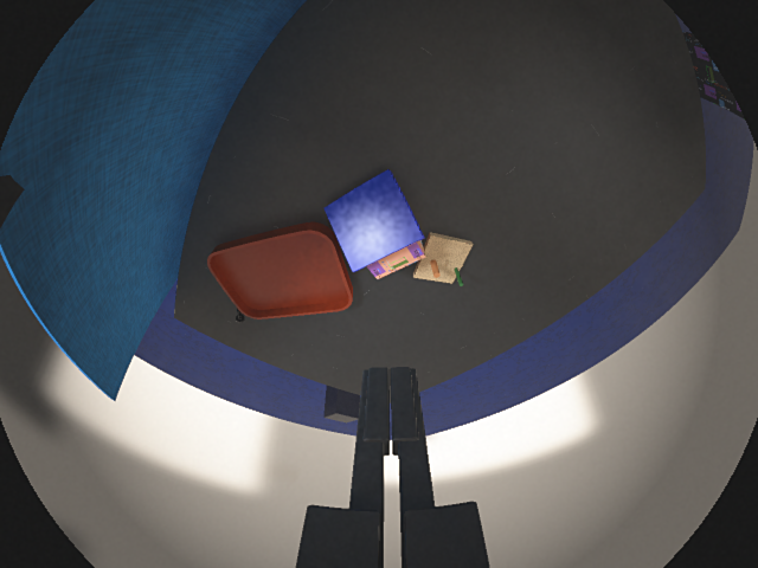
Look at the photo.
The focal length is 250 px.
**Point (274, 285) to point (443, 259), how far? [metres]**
0.35 m

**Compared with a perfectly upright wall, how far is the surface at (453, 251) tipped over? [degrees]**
90°

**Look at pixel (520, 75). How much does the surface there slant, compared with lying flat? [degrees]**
0°

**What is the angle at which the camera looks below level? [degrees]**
46°

